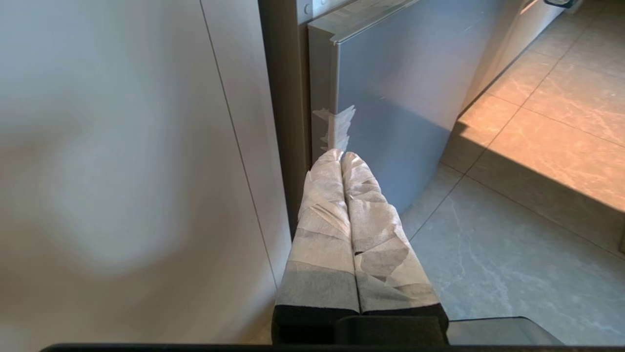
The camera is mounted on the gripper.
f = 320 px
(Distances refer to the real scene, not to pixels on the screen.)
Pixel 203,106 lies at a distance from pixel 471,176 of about 115.7 centimetres.
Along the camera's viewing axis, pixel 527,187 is 118.7 centimetres out.
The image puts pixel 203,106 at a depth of 35.3 centimetres.
